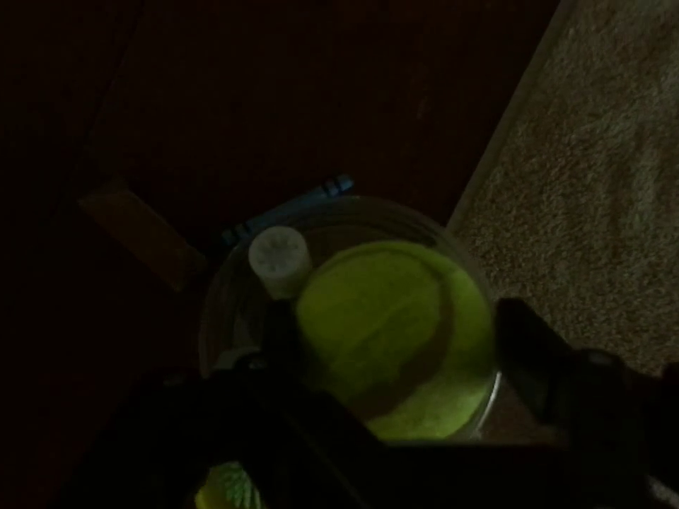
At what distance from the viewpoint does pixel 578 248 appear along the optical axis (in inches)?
11.52

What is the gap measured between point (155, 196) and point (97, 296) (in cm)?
6.0

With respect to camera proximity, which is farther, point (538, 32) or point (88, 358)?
point (538, 32)

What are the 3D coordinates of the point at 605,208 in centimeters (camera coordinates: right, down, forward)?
(14.4, -2.5, 29.5)

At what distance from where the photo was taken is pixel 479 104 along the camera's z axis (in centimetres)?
28.6

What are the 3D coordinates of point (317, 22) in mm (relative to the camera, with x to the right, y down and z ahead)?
(-12, -121, 272)

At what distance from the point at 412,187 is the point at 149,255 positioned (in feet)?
0.46

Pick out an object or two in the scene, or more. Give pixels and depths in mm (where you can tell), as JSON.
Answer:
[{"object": "tennis ball", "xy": [398, 312], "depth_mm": 146}, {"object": "orange-brown block", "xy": [139, 232], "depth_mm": 241}, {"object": "blue crayon", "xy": [291, 208]}]

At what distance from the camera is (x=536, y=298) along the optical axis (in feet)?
0.95

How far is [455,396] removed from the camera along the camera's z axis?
0.486ft

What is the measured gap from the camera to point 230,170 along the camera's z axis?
0.872 ft

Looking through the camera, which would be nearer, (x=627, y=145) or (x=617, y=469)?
(x=617, y=469)

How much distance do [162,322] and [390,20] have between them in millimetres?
198

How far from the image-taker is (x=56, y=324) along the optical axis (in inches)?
10.03

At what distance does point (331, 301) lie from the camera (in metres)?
0.15

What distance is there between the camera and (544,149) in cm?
28.9

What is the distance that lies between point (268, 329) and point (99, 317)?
15.7 centimetres

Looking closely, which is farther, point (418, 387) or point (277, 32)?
point (277, 32)
